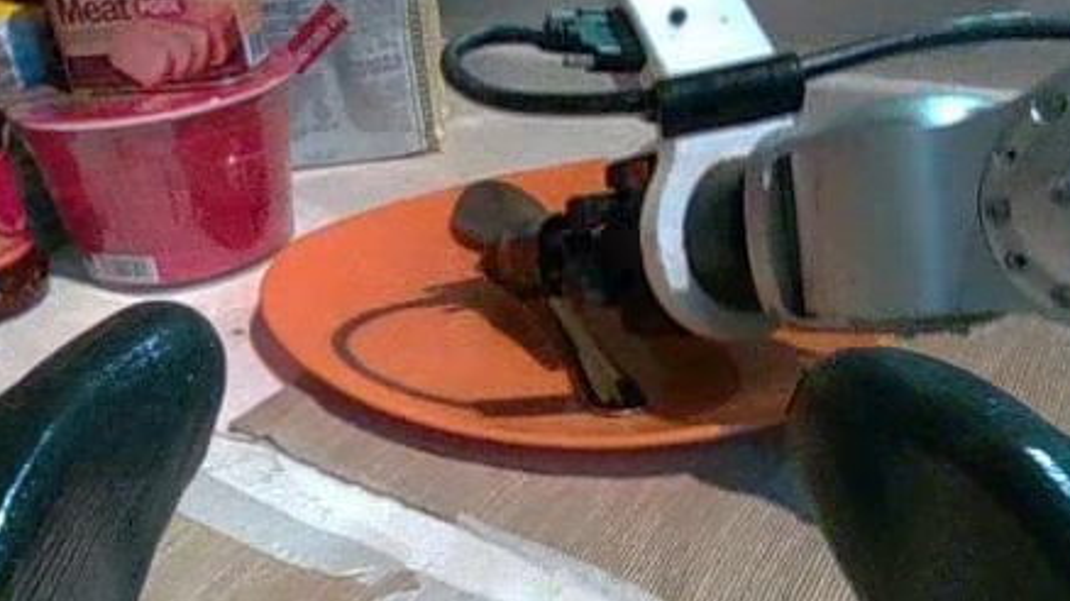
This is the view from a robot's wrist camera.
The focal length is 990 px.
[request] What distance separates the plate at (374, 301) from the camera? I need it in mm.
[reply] 378 millimetres.
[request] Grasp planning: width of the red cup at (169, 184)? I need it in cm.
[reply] 10.1 centimetres.
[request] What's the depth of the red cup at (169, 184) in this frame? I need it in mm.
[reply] 402 millimetres.
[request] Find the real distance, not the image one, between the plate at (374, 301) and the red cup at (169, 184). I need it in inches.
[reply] 3.9 inches.
